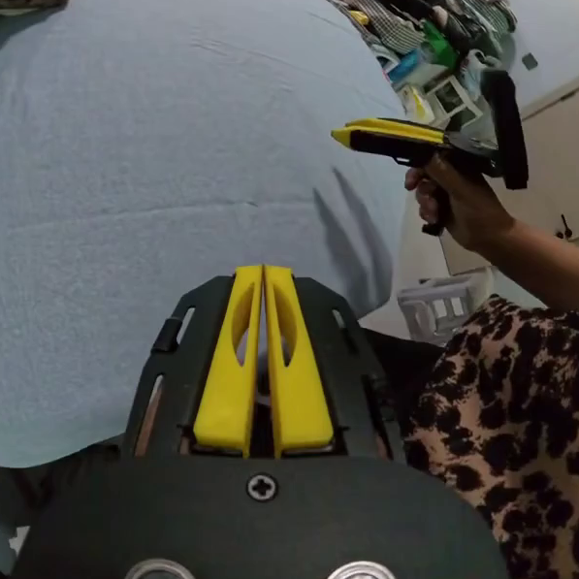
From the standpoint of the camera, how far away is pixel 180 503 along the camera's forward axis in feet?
0.138

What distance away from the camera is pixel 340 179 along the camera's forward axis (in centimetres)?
28.6

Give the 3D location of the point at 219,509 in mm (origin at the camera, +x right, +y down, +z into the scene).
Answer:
(-12, 43, 43)

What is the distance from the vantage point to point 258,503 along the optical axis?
0.146 ft

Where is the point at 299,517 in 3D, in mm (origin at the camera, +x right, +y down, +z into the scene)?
(3, 44, 43)

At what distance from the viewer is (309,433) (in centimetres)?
6.5

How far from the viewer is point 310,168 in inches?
10.30

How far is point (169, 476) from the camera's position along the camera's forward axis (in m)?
0.046

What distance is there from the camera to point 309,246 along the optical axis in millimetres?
242

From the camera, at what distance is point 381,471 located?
2.02 inches

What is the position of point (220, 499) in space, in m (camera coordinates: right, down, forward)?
(-0.012, 0.042, 0.044)

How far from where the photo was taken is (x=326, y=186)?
26.9 cm
